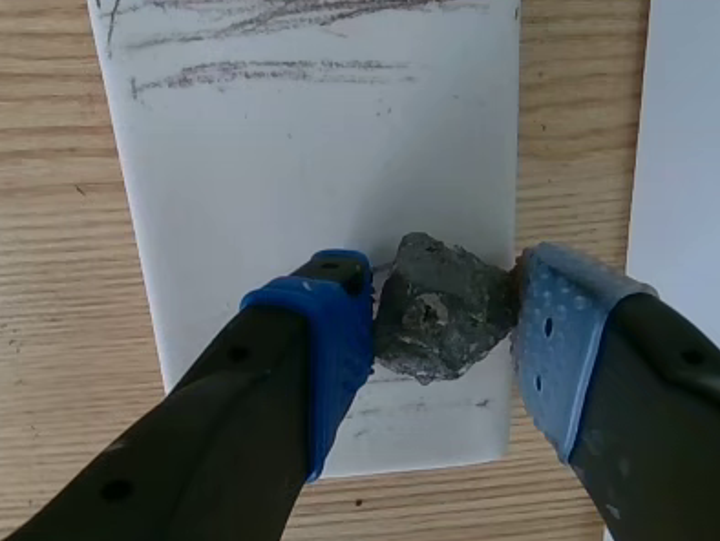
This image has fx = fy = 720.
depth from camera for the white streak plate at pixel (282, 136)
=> 10.8 cm
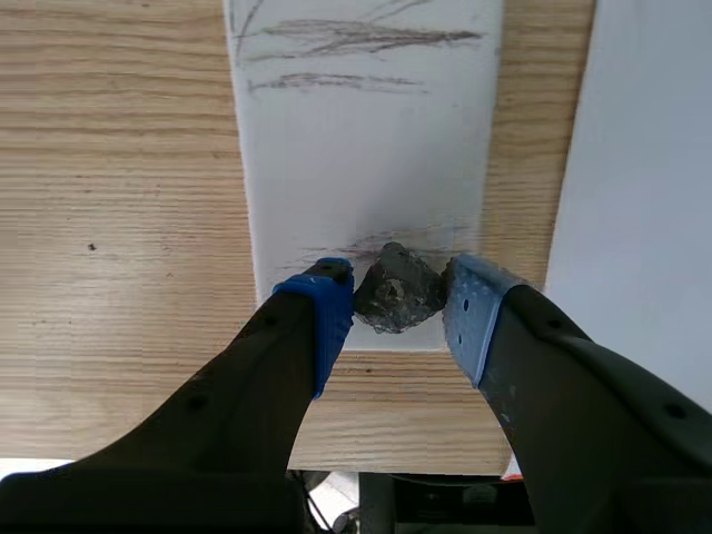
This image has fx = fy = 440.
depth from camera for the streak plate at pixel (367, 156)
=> 10.6 cm
